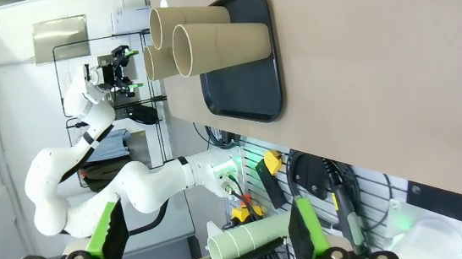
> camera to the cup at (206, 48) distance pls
45.6 cm
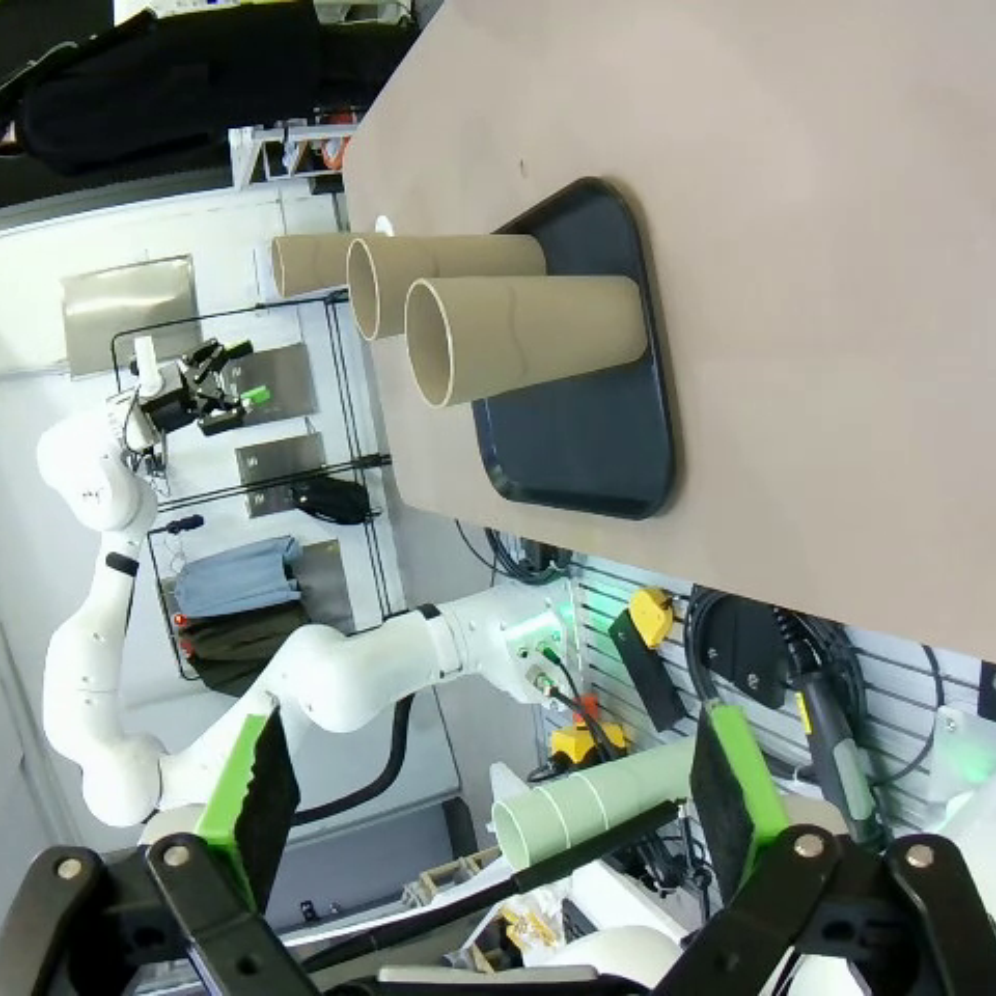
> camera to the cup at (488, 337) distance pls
45.8 cm
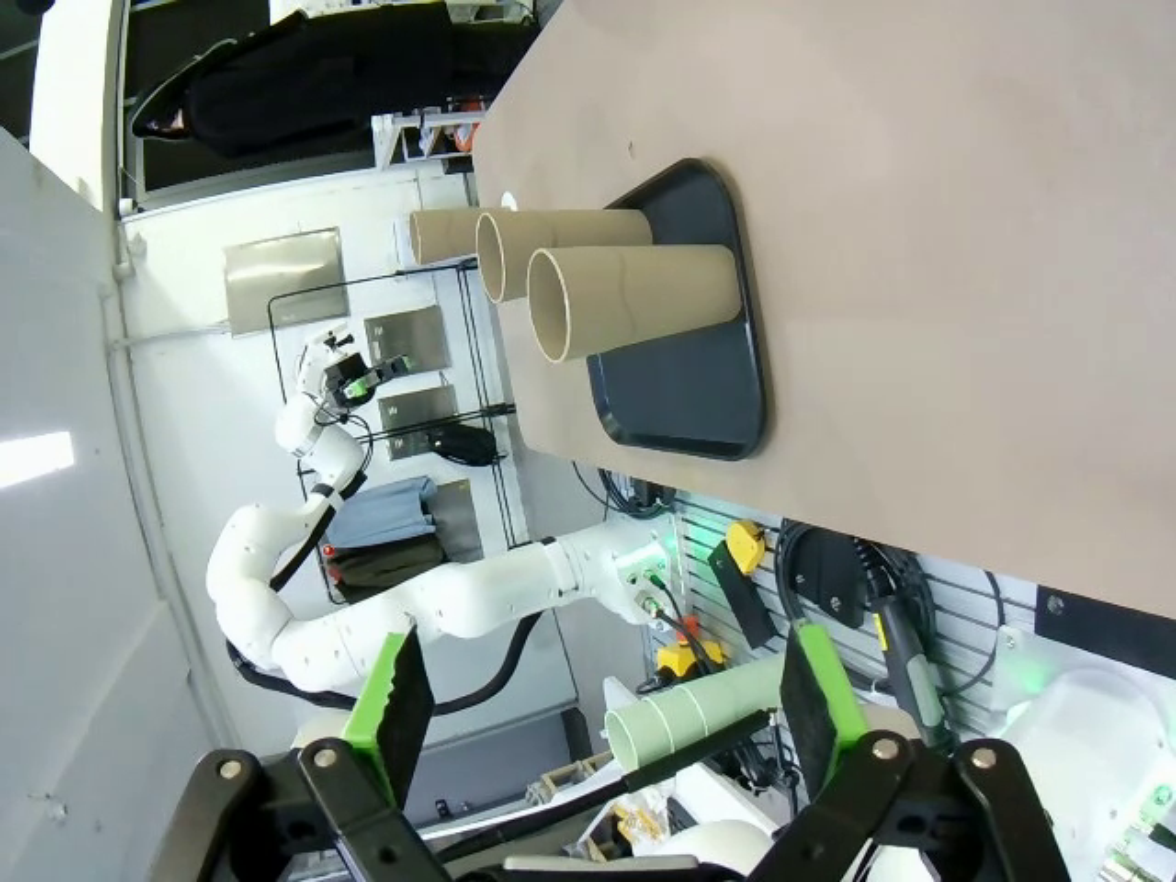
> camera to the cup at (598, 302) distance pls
45.7 cm
